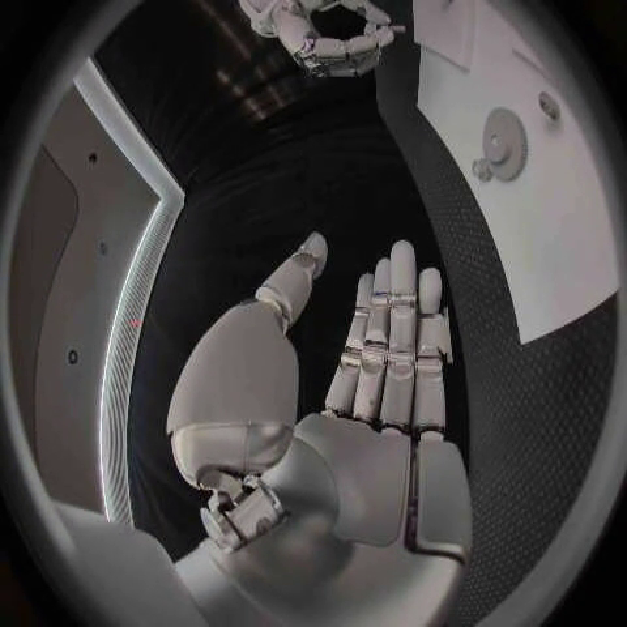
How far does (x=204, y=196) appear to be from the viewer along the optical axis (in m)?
1.116

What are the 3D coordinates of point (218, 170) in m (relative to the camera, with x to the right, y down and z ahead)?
(-0.787, -0.930, 1.143)

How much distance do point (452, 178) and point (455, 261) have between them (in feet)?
0.332

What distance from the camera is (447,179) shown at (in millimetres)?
201

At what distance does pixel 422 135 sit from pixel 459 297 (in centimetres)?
24.7

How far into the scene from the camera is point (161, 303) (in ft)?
3.116

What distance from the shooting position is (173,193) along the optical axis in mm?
1243

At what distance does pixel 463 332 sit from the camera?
21.3 cm

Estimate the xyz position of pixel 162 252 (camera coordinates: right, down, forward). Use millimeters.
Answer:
(-1311, -421, 1160)

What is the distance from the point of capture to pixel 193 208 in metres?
1.139

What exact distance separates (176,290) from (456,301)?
126.0 centimetres

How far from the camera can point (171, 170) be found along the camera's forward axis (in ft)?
3.833

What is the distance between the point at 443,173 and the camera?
20.7 cm

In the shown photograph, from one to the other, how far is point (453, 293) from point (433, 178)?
164 millimetres

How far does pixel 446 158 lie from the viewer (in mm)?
191

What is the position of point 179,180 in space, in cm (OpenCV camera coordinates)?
(-137.2, -107.2, 129.2)
